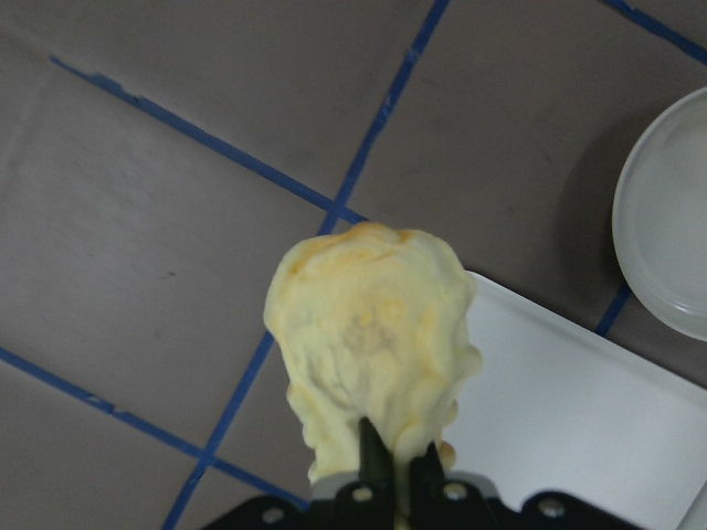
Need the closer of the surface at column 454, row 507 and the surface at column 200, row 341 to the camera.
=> The surface at column 454, row 507.
